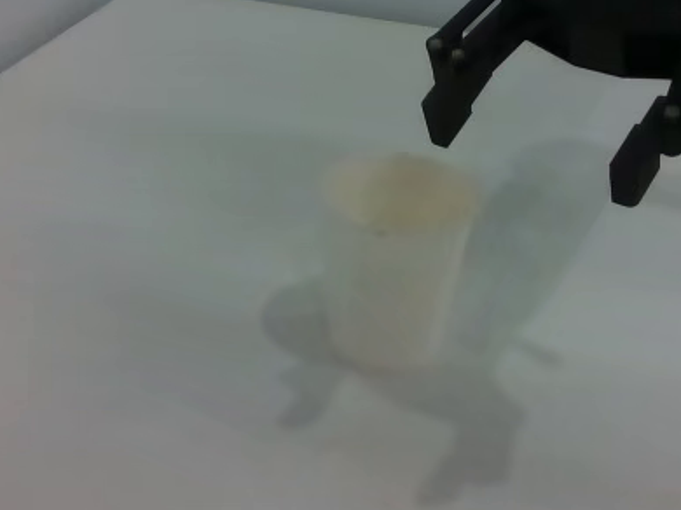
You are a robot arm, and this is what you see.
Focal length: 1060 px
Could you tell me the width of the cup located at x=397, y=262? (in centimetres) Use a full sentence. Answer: A gripper closing on the cup located at x=397, y=262 needs an opening of about 6 centimetres.
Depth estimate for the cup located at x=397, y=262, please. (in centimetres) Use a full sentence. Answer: The camera sees the cup located at x=397, y=262 at a depth of 44 centimetres.
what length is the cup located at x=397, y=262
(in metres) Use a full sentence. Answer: The longest visible dimension of the cup located at x=397, y=262 is 0.10 metres.
